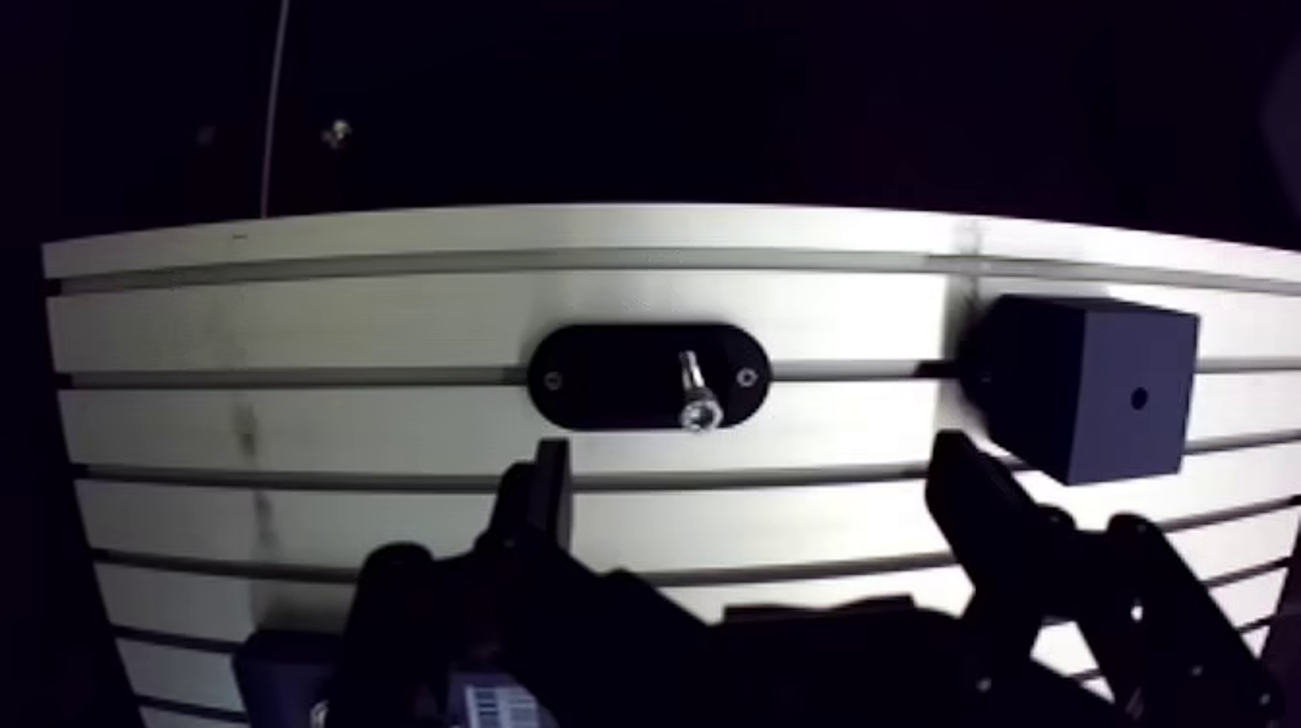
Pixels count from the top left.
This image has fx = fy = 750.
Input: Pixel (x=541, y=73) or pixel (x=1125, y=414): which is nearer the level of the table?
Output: pixel (x=541, y=73)
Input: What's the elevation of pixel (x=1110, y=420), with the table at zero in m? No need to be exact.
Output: 0.07
